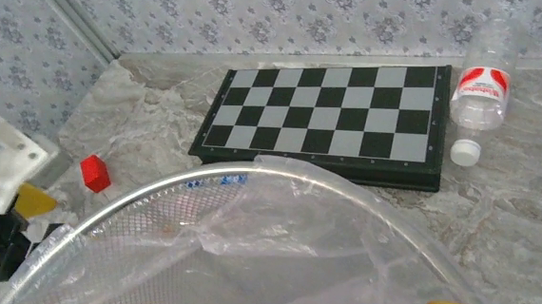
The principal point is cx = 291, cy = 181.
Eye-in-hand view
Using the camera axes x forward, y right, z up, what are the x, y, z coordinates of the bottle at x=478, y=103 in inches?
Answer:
[17.4, 8.9, 3.7]
